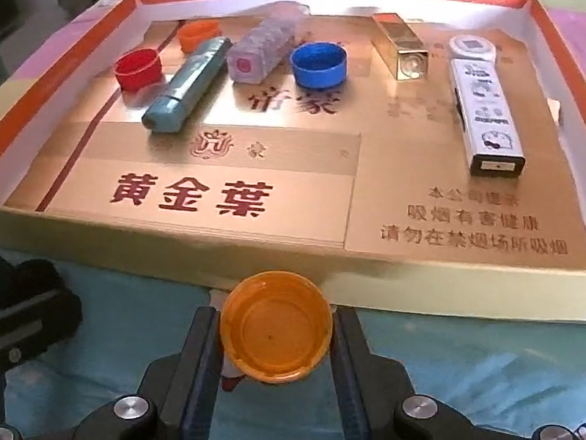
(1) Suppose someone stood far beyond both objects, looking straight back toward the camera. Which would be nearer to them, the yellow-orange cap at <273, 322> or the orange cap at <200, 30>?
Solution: the orange cap
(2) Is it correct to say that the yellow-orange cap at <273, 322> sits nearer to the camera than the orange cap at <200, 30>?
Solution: yes
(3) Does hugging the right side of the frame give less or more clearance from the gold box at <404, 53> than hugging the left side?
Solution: less
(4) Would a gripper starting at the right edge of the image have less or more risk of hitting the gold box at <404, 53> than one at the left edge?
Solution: more
